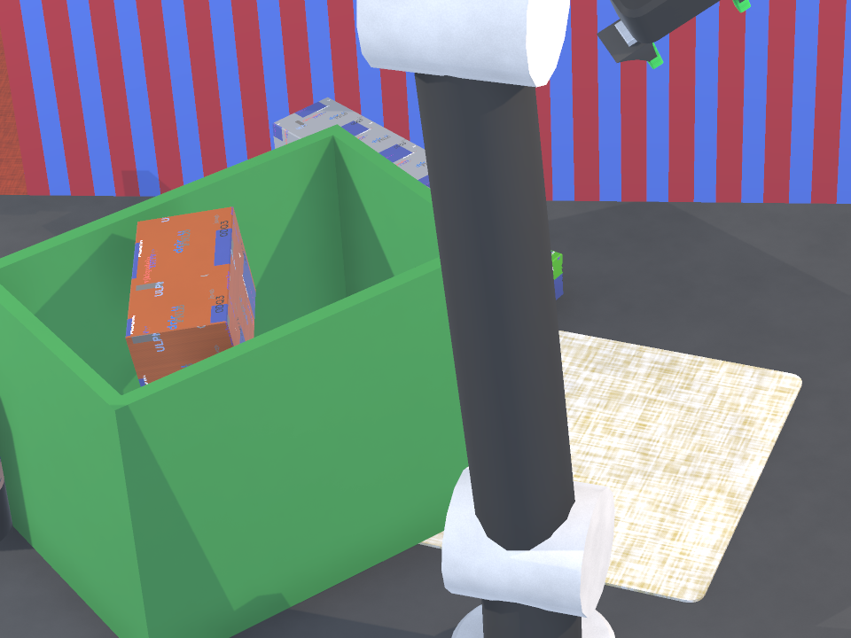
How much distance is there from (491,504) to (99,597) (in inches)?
12.95

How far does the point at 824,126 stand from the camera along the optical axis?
2361 millimetres

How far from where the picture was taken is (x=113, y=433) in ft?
5.23

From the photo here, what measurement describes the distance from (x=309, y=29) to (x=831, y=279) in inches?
22.89

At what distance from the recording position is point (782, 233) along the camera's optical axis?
2105 millimetres

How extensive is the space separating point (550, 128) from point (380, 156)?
606mm

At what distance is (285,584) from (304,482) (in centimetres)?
8.0

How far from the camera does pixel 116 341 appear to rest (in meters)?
1.80

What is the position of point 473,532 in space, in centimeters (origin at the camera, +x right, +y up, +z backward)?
(3.0, -13.2, -157.9)

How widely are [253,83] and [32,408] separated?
2.472ft

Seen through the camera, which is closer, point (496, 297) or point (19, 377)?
point (496, 297)

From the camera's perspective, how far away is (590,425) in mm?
1900

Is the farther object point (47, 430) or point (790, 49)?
point (790, 49)

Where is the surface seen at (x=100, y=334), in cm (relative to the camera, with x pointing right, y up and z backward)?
(-22.8, -1.1, -179.1)

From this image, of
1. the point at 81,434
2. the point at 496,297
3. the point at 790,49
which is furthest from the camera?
the point at 790,49

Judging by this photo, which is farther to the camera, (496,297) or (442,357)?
(442,357)

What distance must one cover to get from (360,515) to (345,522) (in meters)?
0.01

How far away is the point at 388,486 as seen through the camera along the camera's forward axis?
175.3cm

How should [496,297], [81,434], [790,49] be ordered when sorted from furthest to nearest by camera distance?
[790,49] > [81,434] > [496,297]

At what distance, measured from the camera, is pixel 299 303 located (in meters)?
1.89

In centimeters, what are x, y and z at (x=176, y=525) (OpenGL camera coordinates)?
(-16.1, -13.4, -165.0)

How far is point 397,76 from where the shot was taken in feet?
7.80

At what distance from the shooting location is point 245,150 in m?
2.44
